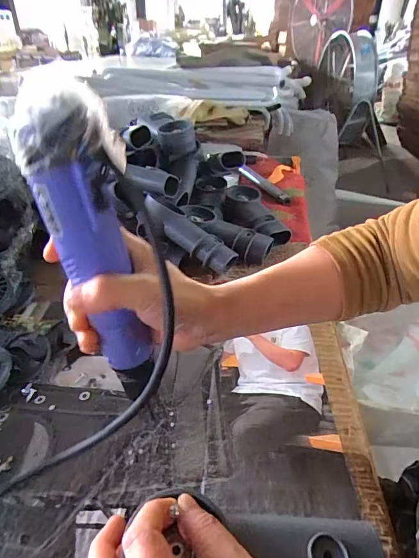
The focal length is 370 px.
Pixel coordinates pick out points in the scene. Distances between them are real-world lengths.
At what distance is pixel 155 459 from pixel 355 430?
0.601ft

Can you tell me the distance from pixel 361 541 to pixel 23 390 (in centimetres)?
32.5

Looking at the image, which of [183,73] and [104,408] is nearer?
[104,408]

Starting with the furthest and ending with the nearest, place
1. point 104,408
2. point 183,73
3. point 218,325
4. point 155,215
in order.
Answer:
1. point 183,73
2. point 155,215
3. point 104,408
4. point 218,325

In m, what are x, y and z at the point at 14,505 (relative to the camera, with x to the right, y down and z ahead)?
(-0.152, 0.176, 0.291)

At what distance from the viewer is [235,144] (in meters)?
1.11

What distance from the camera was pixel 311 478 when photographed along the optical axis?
0.30m

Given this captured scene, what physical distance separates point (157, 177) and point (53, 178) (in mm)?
374

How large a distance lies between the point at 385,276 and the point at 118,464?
0.922 feet

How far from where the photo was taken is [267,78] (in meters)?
1.64

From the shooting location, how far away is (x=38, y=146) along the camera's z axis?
0.19m

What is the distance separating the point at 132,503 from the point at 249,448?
0.351ft

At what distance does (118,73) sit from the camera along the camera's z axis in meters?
1.27

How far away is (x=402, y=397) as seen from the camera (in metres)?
0.87

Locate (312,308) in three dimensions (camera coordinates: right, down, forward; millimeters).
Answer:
(86, 25, 314)

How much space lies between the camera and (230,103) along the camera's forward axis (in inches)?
51.13

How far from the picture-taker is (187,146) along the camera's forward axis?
677mm

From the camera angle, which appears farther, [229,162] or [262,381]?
[229,162]

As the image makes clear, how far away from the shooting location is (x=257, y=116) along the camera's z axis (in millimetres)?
1333

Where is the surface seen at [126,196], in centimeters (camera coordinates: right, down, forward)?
(-12.8, -12.7, 57.6)

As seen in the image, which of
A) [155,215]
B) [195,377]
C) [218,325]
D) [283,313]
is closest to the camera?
[218,325]

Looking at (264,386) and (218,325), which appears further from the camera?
(264,386)

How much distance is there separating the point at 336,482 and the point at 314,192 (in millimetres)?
1958
